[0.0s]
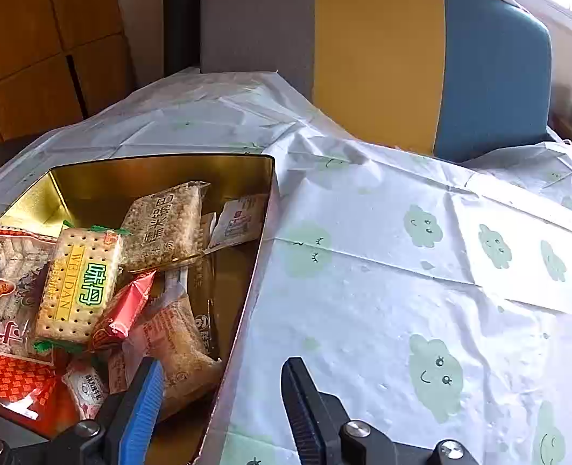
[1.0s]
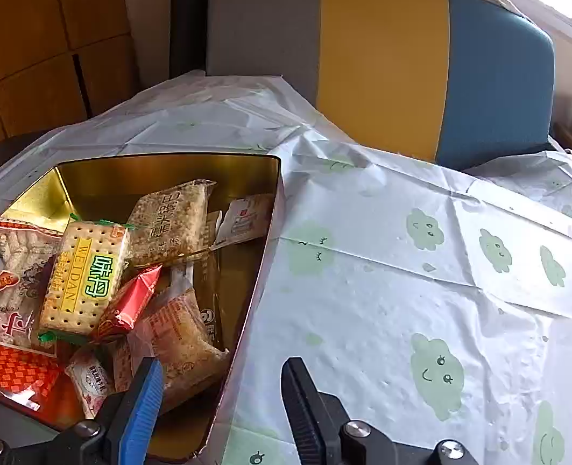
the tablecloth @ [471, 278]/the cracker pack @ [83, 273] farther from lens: tablecloth
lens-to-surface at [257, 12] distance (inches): 33.9
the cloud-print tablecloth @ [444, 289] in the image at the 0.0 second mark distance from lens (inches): 10.3
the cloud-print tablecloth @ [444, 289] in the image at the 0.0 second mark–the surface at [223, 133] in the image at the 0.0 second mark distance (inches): 14.6
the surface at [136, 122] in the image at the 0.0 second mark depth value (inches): 20.8
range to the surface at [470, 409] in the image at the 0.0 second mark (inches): 7.0
